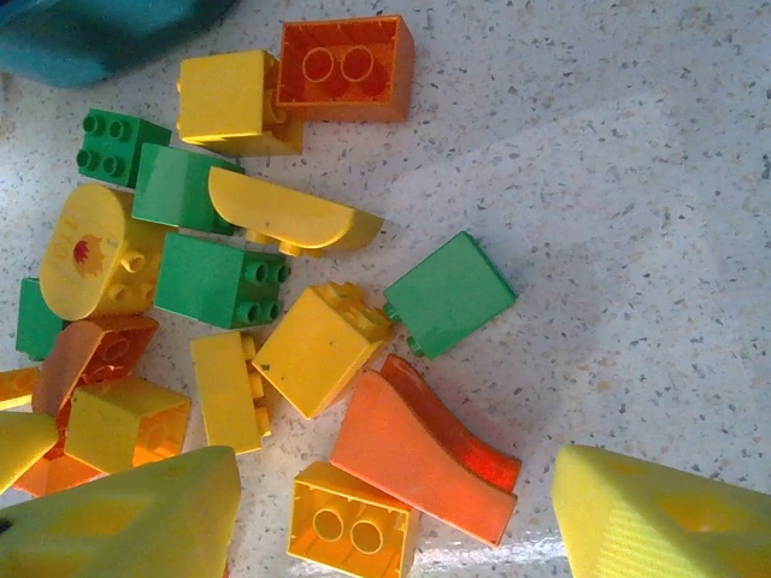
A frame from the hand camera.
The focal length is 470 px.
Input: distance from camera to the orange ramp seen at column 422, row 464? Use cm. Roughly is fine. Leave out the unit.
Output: 16
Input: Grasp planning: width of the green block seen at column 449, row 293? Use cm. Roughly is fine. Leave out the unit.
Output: 4
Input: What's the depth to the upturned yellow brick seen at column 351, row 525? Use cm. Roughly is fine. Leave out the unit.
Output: 18
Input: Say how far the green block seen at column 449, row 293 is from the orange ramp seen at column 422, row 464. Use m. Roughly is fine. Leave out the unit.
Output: 0.06
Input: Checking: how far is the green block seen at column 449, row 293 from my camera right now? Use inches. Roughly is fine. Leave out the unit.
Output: 7
